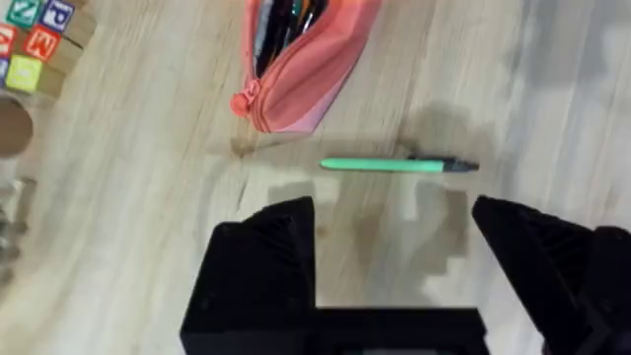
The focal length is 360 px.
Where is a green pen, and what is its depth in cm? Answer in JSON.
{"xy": [415, 164], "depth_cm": 33.5}
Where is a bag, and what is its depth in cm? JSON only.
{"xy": [283, 102], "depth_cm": 29.3}
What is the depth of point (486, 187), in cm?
34.0
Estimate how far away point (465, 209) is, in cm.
34.0
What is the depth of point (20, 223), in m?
0.351
